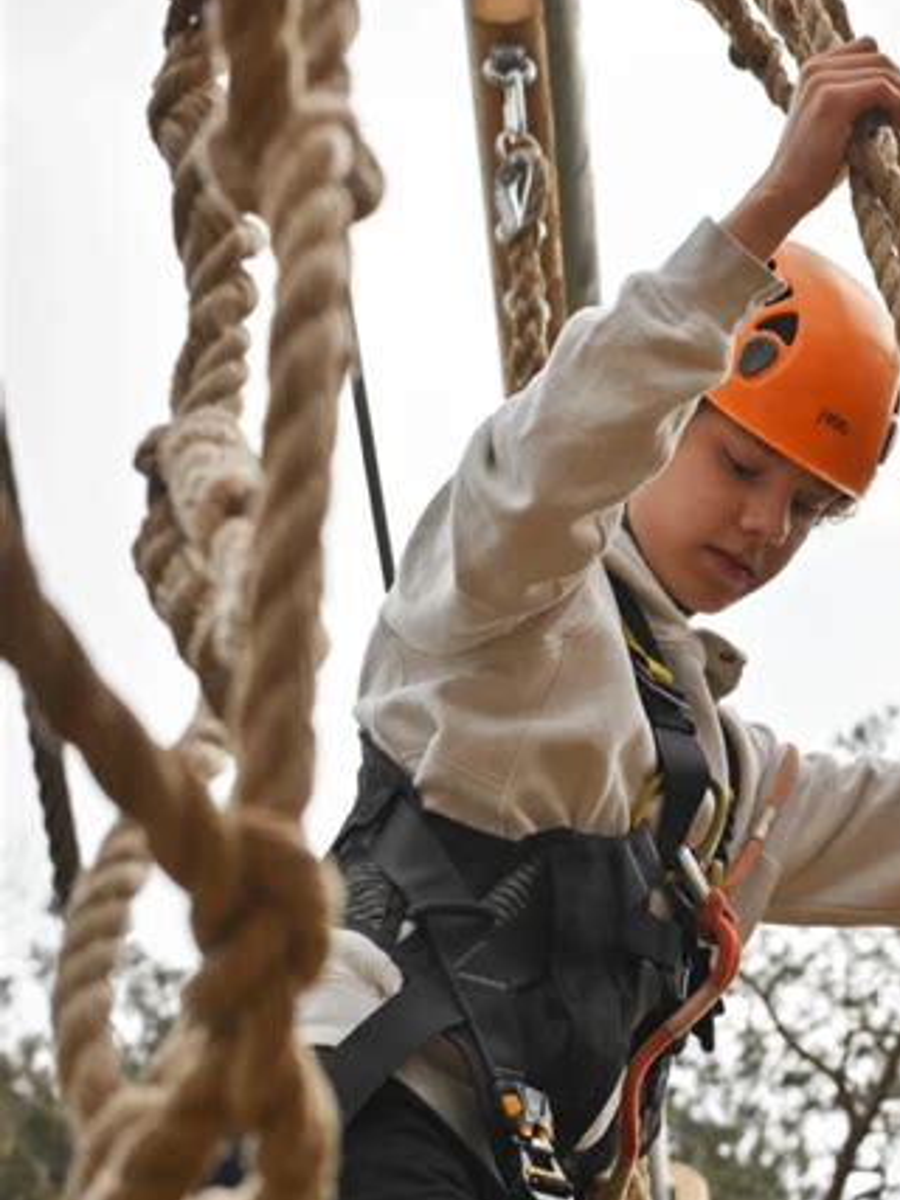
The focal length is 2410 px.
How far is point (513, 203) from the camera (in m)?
2.580
